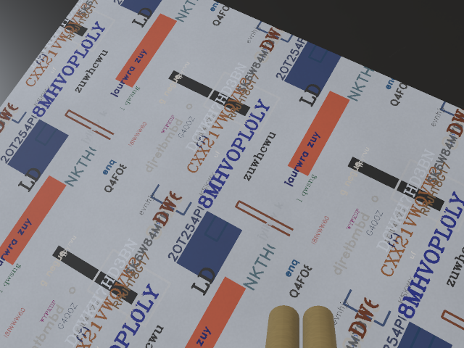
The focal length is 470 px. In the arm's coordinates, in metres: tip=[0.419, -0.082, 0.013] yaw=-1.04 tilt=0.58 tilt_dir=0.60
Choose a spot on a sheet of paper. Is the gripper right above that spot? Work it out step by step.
Sheet of paper: at (262, 198)
Going straight down, the gripper lands at: (305, 332)
Gap right in the picture ≈ -0.017 m
Gap up in the picture ≈ 0.048 m
Picture right, in the arm's axes = (cos(yaw), sin(yaw)) = (cos(-1.04), sin(-1.04)) = (0.506, -0.862)
Picture up, in the arm's axes = (-sin(yaw), cos(yaw)) = (0.862, 0.506)
Move = gap right × picture right + gap up × picture up = -0.017 × (0.506, -0.862) + 0.048 × (0.862, 0.506) = (0.033, 0.039) m
Target = tip + move = (0.419, -0.082) + (0.033, 0.039) = (0.452, -0.043) m
Length of the move = √(0.033² + 0.039²) = 0.051 m
Lined up (within 0.02 m)? 0.051 ≥ 0.02, so no
